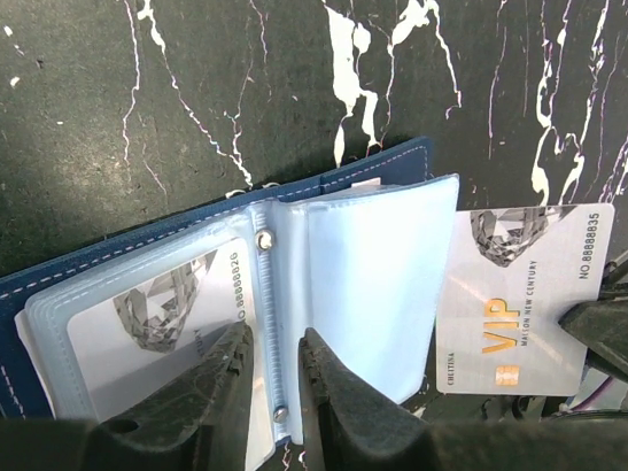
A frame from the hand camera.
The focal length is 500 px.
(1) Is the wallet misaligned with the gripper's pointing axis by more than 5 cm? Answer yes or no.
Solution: No.
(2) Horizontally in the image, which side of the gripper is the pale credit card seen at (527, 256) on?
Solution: Right.
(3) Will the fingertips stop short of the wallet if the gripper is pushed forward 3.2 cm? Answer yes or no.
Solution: No.
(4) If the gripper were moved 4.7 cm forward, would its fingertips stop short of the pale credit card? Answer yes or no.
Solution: No.
